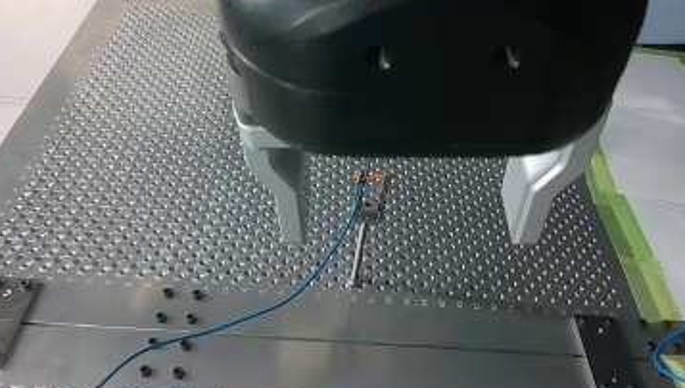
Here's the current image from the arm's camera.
Q1. Tell me how far into the scene pixel 194,225 sits, measured from the camera. Tell me briefly.
A1. Estimated at 69.7 centimetres.

Q2. what depth is pixel 519,260 at
Tell me briefly.
A2. I'd estimate 70.5 centimetres.

Q3. As seen in the photo, which lies farther from the camera: pixel 146,70 or pixel 137,156? Tell me briefly.
A3. It's pixel 146,70.

Q4. Camera-to-pixel 639,173 range? Tell me briefly.
A4. Estimated at 85.4 centimetres.

Q5. What's the z-distance of pixel 215,177 from the camera? Tell me briefly.
A5. Somewhere near 75.7 centimetres.

